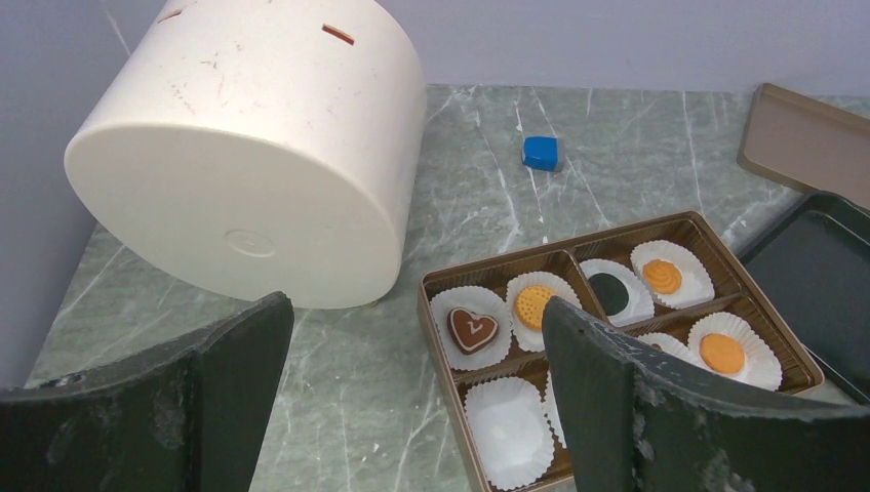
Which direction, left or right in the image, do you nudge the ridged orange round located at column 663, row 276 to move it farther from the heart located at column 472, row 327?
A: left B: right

B

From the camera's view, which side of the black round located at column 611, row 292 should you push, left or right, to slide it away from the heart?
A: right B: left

B

